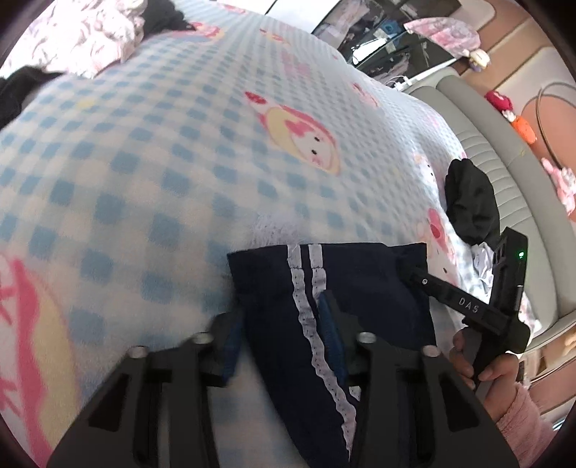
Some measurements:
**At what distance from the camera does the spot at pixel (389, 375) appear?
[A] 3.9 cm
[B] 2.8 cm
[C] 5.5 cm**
C

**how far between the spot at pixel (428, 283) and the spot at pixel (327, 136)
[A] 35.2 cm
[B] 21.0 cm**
B

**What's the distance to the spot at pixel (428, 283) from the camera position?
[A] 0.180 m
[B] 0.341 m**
A

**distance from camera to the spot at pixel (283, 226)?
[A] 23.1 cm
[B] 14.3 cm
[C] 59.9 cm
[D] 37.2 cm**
B

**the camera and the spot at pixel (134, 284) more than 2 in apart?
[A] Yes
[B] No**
A

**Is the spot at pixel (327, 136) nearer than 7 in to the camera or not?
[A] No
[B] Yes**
A

